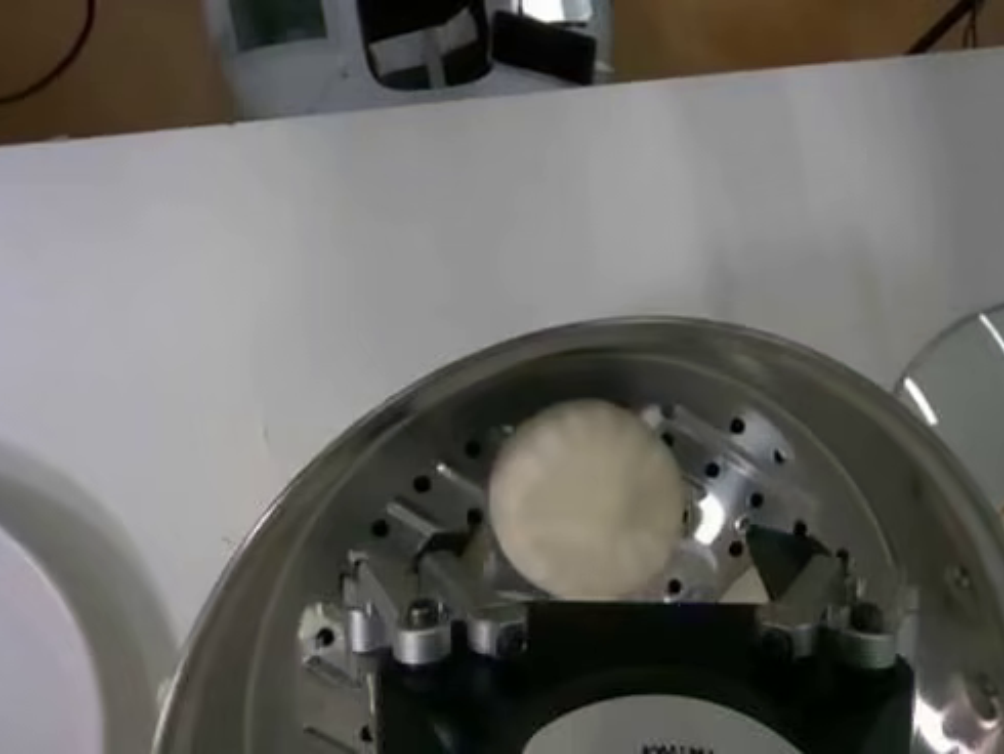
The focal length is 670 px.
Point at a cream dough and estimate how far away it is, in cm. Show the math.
Location: (589, 498)
Edge pixels: (490, 499), (683, 499)
Size in pixels = 683 - 490 = 193 px
Real size ≈ 7.3 cm
Depth = focal length × real size / size in pixels = 670 × 7.3 / 193 = 25.3 cm
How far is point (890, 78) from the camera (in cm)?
49.5
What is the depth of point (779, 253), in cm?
46.9
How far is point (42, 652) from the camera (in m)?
0.354
